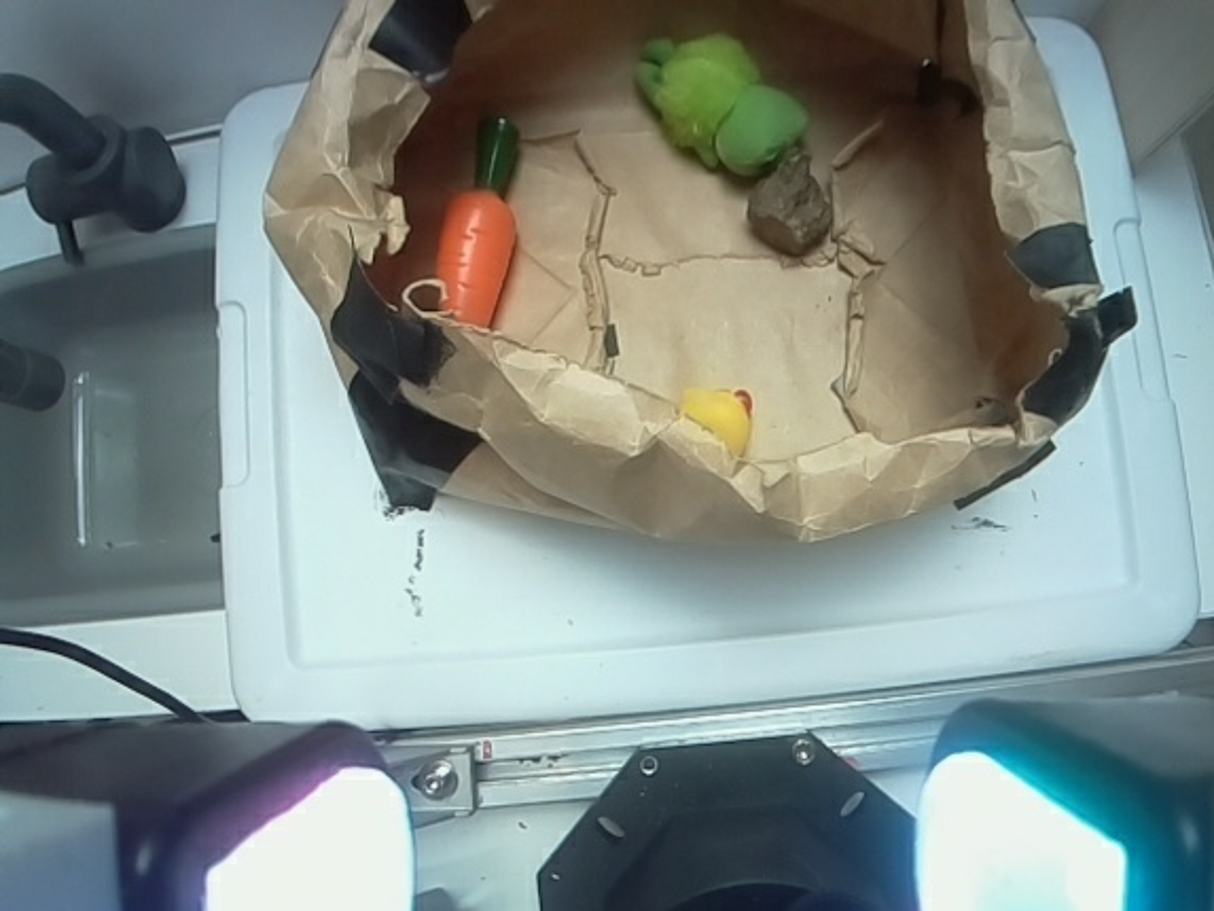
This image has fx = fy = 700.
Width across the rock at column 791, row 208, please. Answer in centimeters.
3.4cm
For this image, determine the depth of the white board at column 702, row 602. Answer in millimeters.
294mm or so.
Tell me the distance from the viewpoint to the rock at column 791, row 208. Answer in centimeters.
I'd estimate 28.4cm.
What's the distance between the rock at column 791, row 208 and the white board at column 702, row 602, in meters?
Around 0.167m, point to point.
